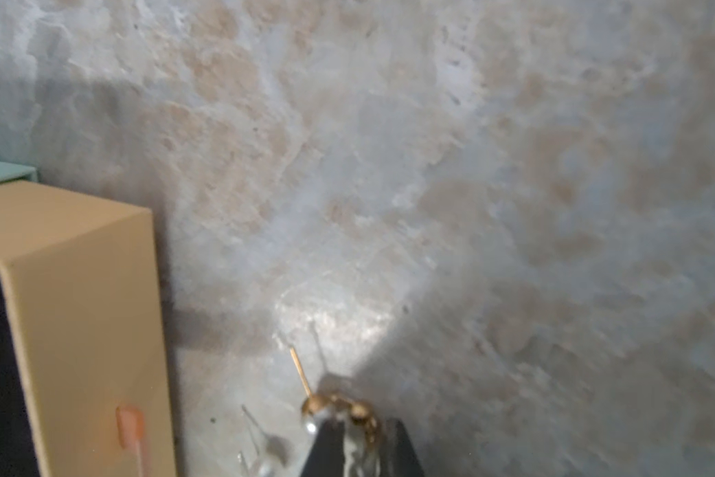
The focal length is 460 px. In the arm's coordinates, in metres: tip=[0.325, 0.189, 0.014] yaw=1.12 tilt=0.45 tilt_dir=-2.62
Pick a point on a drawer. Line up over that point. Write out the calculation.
Drawer: pixel (22, 267)
Going straight down, the gripper lands at: (377, 434)
Offset right in the picture ≈ -0.052 m
Offset up in the picture ≈ 0.039 m
Picture right, in the arm's axes = (cos(yaw), sin(yaw)) = (cos(1.12), sin(1.12)) = (0.436, 0.900)
Picture up, in the arm's axes = (-sin(yaw), cos(yaw)) = (-0.900, 0.436)
Move = offset right × picture right + offset up × picture up = -0.052 × (0.436, 0.900) + 0.039 × (-0.900, 0.436) = (-0.058, -0.030) m
New position = tip + move = (0.325, 0.189) + (-0.058, -0.030) = (0.267, 0.159) m
Length of the move = √((-0.058)² + (-0.030)²) = 0.065 m
Already lined up (within 0.02 m)? 0.065 ≥ 0.02, so no
